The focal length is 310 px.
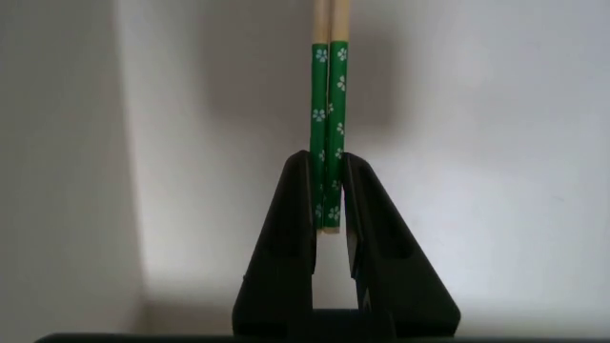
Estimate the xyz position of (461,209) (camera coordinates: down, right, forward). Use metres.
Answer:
(0.025, 0.103, 0.201)

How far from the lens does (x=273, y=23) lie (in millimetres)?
165

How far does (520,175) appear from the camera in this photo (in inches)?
7.49

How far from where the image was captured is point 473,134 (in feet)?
0.605

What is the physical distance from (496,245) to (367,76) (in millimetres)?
144

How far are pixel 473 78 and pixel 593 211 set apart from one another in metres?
0.119

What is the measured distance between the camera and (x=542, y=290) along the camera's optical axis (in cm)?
21.5

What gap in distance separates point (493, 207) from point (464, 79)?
85mm

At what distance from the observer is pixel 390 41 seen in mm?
169

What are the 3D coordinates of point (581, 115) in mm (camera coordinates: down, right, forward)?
(-31, 158, 175)

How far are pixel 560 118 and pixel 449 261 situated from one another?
4.36 inches

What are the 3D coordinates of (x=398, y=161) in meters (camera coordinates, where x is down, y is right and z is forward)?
(-0.005, 0.059, 0.194)

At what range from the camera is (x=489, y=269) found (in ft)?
0.701

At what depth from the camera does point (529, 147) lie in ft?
0.603

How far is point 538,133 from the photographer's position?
0.181 meters

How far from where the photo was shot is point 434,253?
8.42 inches

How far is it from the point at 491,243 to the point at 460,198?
41mm

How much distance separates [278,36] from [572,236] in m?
0.224
